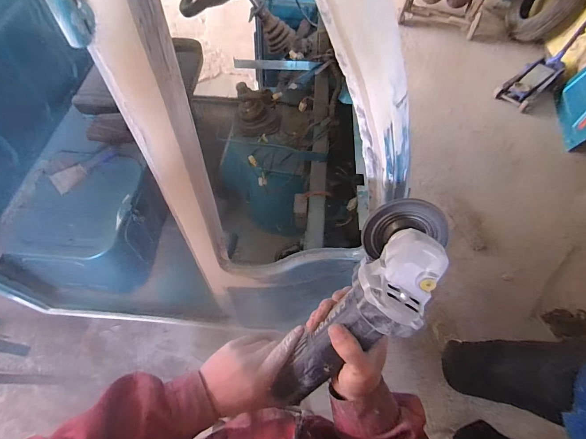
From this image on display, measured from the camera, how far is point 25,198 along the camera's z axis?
97.7 cm

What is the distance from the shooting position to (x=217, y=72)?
8.554 ft

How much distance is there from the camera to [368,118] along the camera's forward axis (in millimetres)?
302

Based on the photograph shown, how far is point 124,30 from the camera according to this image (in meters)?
0.226

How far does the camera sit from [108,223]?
1.017 m

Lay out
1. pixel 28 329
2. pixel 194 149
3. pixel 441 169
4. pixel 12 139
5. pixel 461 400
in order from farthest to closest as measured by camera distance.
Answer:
pixel 441 169 > pixel 28 329 > pixel 461 400 > pixel 12 139 > pixel 194 149

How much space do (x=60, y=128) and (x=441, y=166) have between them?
215.9 cm

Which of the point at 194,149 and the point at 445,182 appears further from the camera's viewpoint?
the point at 445,182

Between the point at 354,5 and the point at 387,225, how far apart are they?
0.222 m

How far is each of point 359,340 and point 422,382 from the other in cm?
138.5

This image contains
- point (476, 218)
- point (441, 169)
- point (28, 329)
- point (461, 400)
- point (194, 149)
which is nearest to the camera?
point (194, 149)

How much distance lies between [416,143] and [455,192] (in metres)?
0.428

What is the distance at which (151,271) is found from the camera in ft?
3.720

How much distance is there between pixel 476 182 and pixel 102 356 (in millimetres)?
2430

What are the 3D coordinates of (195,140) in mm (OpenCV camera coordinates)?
(-108, -87, 340)

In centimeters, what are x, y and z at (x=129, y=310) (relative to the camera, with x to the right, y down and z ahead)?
(-60.7, 33.9, 114.5)

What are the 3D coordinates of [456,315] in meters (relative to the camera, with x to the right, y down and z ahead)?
(0.842, 0.494, 1.645)

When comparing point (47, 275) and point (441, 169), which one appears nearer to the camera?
point (47, 275)

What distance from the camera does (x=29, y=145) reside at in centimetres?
102.8

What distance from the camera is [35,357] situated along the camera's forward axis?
4.921 ft

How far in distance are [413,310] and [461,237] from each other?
1.892m

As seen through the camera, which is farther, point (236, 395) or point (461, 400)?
point (461, 400)

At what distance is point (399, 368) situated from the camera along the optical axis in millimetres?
1489
